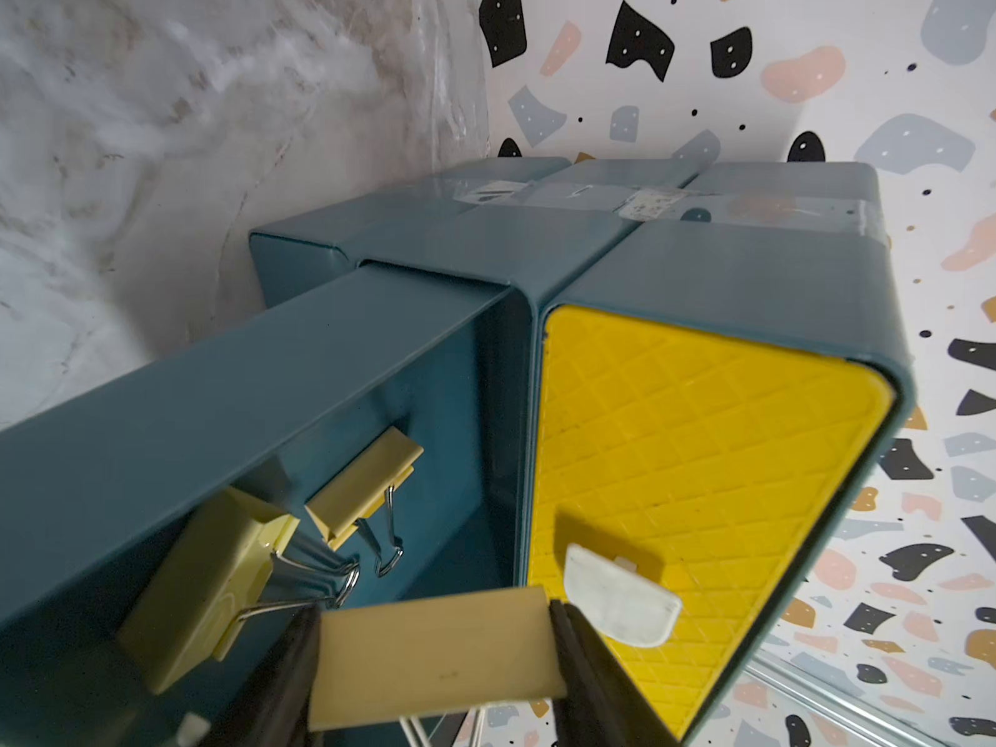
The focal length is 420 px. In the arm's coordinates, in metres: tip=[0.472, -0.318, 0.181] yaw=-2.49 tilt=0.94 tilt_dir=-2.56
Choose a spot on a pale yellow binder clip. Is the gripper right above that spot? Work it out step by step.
Pale yellow binder clip: at (359, 490)
Where the gripper would land: (128, 397)
Gap right in the image ≈ 0.043 m
Gap up in the image ≈ -0.034 m
Image right, in the arm's axes = (cos(yaw), sin(yaw)) = (cos(-2.49), sin(-2.49)) = (-0.795, -0.606)
Image up, in the arm's axes = (-sin(yaw), cos(yaw)) = (0.606, -0.795)
Move = gap right * image right + gap up * image up = 0.043 * (-0.795, -0.606) + (-0.034) * (0.606, -0.795) = (-0.055, 0.001) m
Target = tip + move = (0.472, -0.318) + (-0.055, 0.001) = (0.417, -0.317) m
Distance to move = sqrt((-0.055)^2 + 0.001^2) = 0.055 m
Lined up (within 0.02 m)? 0.055 >= 0.02, so no
